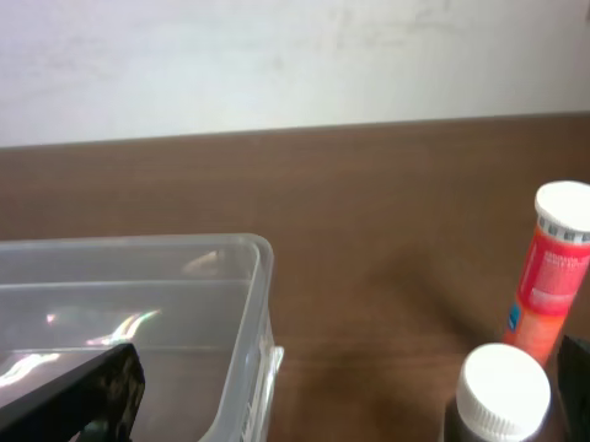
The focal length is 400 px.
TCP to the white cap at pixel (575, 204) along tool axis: 89 mm
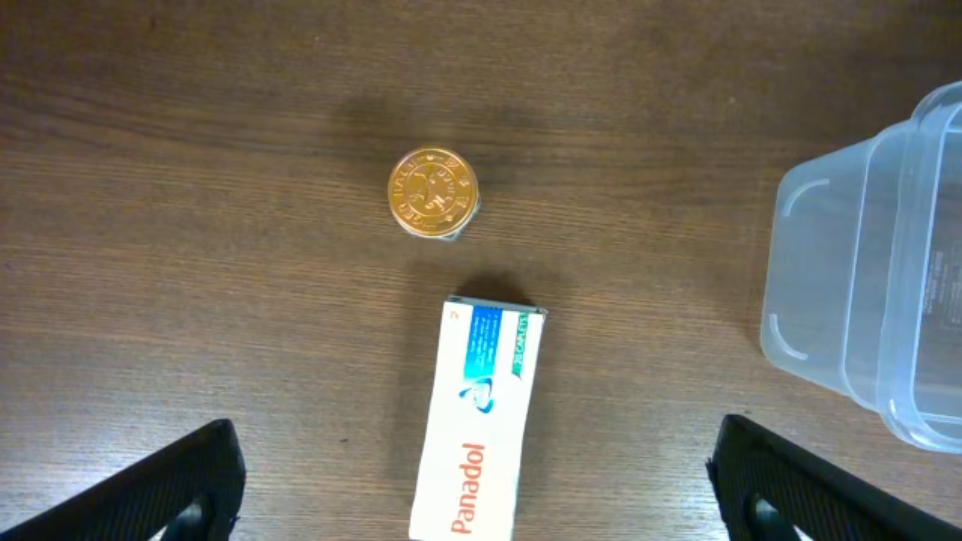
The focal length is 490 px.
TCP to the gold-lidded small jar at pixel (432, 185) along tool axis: 137 mm
